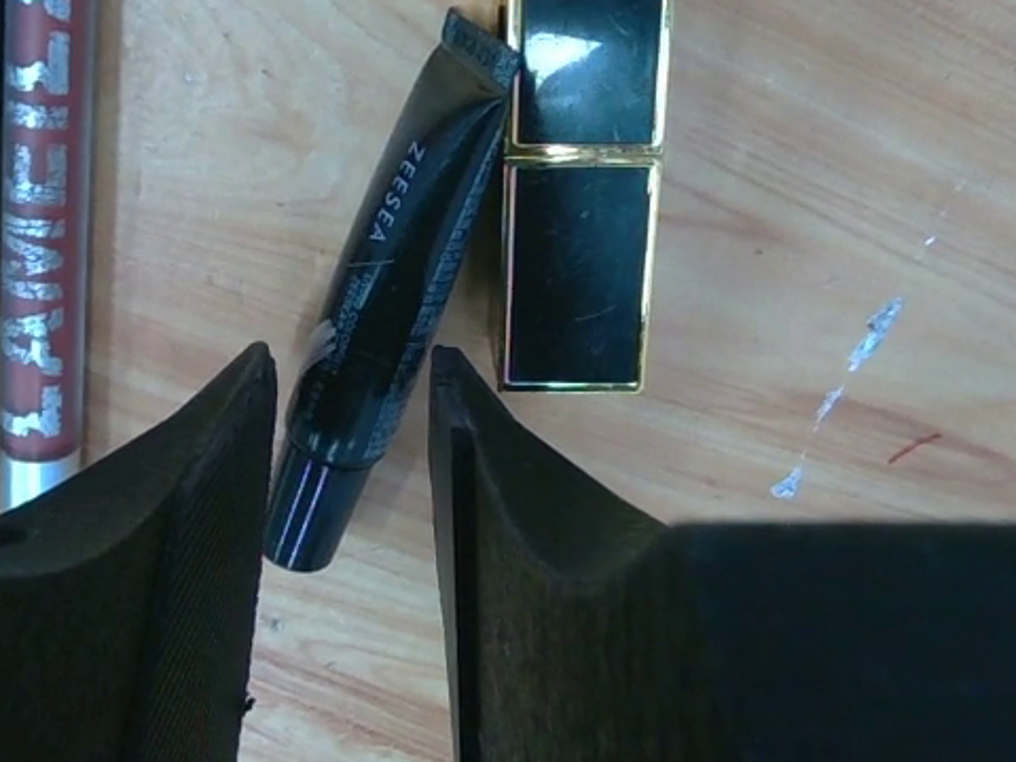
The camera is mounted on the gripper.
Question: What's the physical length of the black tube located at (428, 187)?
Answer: 0.094m

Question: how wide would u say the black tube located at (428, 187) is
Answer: 0.017m

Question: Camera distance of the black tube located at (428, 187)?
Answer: 0.129m

